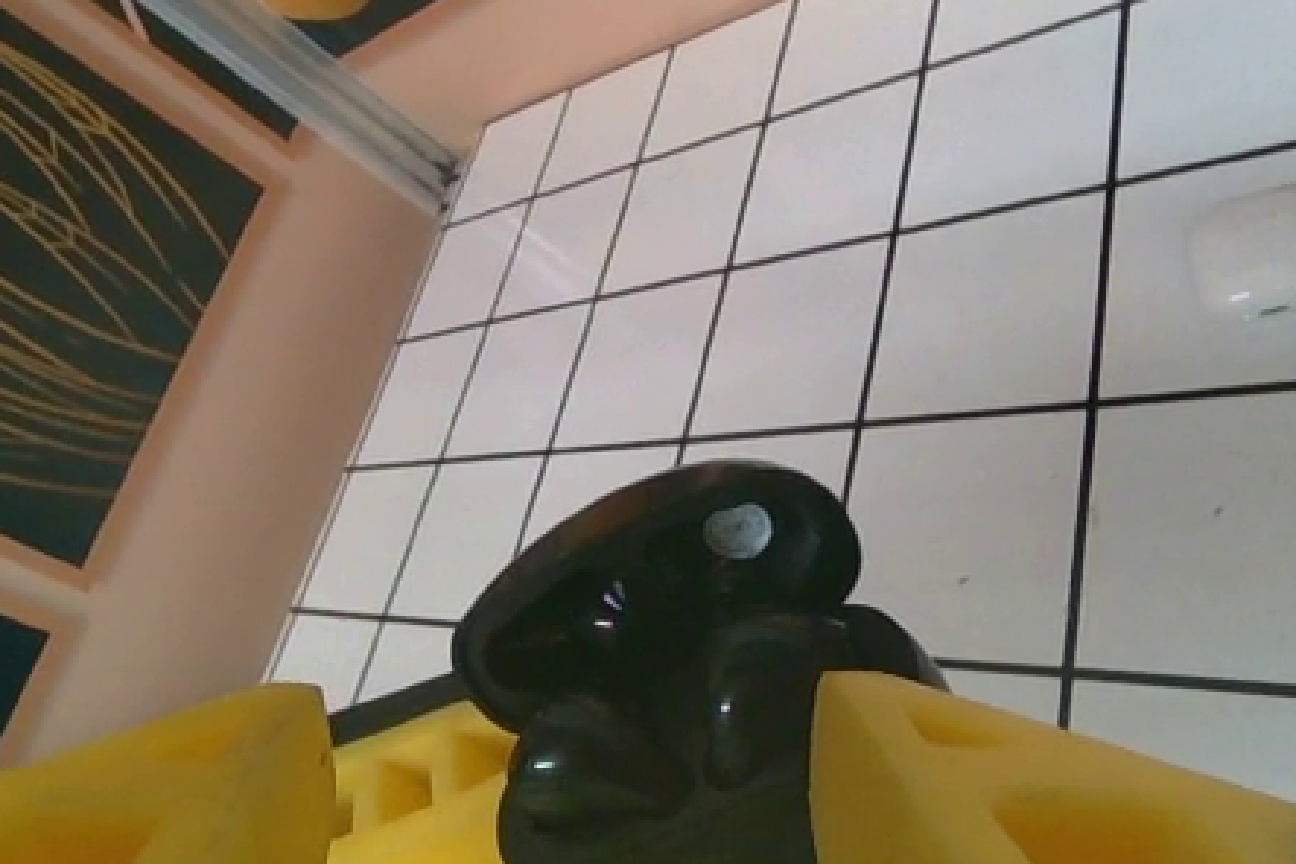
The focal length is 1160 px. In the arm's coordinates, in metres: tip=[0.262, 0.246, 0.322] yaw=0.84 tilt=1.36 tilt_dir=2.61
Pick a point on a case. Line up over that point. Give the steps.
Case: at (678, 728)
Going straight down, the gripper lands at: (773, 837)
Gap right in the picture ~ -0.008 m
Gap up in the picture ~ 0.012 m
Picture right, in the arm's axes = (cos(yaw), sin(yaw)) = (cos(0.84), sin(0.84)) = (0.667, 0.745)
Picture up, in the arm's axes = (-sin(yaw), cos(yaw)) = (-0.745, 0.667)
Move = gap right * picture right + gap up * picture up = -0.008 * (0.667, 0.745) + 0.012 * (-0.745, 0.667) = (-0.014, 0.002) m
Goal = tip + move = (0.262, 0.246) + (-0.014, 0.002) = (0.248, 0.248) m
Distance to move = sqrt((-0.014)**2 + 0.002**2) = 0.014 m
Lined up before the move (within 0.02 m)? 0.014 < 0.02, so yes
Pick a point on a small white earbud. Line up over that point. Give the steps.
Small white earbud: at (1277, 249)
Going straight down, the gripper lands at: (773, 837)
Gap right in the picture ~ 0.065 m
Gap up in the picture ~ 0.254 m
Picture right, in the arm's axes = (cos(yaw), sin(yaw)) = (cos(0.84), sin(0.84)) = (0.667, 0.745)
Picture up, in the arm's axes = (-sin(yaw), cos(yaw)) = (-0.745, 0.667)
Move = gap right * picture right + gap up * picture up = 0.065 * (0.667, 0.745) + 0.254 * (-0.745, 0.667) = (-0.146, 0.218) m
Goal = tip + move = (0.262, 0.246) + (-0.146, 0.218) = (0.116, 0.464) m
Distance to move = sqrt((-0.146)**2 + 0.218**2) = 0.262 m
Lined up before the move (within 0.02 m)? 0.262 >= 0.02, so no
